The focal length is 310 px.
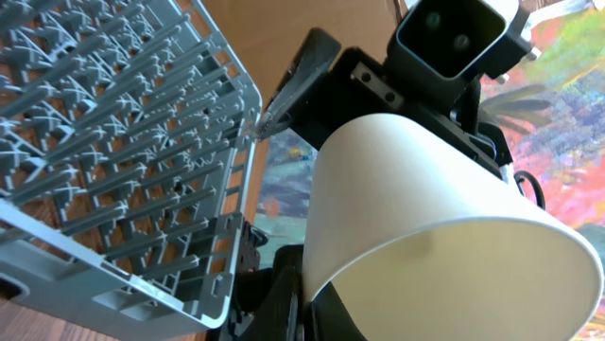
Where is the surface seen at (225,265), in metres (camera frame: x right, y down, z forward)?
(-0.104, 0.126, 0.411)

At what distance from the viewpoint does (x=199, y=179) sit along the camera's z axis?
0.54 m

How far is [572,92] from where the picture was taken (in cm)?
80.9

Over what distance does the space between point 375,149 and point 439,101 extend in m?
0.11

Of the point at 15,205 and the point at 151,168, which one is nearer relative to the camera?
the point at 15,205

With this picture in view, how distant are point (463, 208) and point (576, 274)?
4.9 centimetres

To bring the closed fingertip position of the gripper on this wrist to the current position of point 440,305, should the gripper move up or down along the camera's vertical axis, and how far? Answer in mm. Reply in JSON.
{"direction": "down", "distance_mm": 18}

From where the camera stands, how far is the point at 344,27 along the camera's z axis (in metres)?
0.73

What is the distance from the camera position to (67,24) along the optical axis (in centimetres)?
38.5

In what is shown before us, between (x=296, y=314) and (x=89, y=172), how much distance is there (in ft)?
1.24

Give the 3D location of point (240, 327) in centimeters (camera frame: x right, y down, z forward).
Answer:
(-9.8, 24.3, 47.7)

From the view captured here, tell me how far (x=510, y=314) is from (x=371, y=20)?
74.1 cm

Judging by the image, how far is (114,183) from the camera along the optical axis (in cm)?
34.5

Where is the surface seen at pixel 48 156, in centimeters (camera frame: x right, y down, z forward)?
(-26.0, -1.5, 31.0)

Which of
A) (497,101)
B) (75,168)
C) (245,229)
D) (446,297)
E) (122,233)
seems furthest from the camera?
(497,101)

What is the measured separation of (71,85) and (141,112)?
0.327 ft

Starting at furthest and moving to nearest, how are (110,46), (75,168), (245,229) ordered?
(245,229) → (110,46) → (75,168)

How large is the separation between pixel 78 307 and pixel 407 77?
13.35 inches

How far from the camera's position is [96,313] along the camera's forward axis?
0.954ft

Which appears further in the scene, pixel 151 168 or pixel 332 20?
pixel 332 20

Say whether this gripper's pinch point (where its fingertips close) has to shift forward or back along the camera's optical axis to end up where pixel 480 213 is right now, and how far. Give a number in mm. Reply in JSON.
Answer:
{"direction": "back", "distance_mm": 28}

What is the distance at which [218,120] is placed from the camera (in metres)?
0.59

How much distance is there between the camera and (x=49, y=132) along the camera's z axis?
0.32 meters

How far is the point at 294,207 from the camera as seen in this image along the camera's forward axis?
1.06 meters

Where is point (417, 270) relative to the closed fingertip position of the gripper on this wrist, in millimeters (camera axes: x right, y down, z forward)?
(49, 8, 34)

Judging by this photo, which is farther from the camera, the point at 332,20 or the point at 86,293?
the point at 332,20

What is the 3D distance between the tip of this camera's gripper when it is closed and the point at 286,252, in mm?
381
